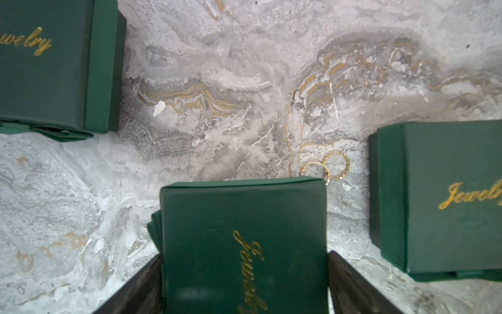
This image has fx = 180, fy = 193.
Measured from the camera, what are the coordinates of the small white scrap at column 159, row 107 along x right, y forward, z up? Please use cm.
-6.6, 13.5, 3.8

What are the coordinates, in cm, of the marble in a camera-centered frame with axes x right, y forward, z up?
1.0, 13.4, 5.3

